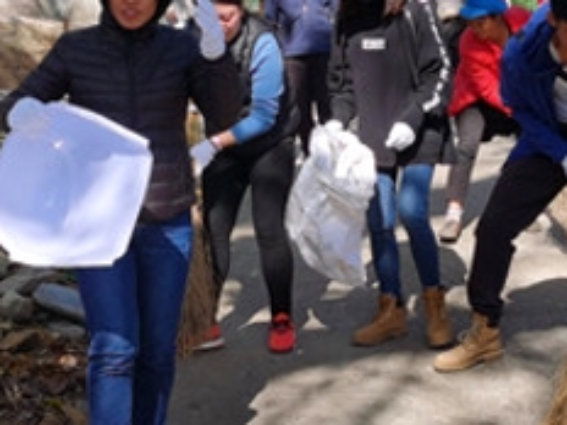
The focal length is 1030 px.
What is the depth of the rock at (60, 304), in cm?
522.7
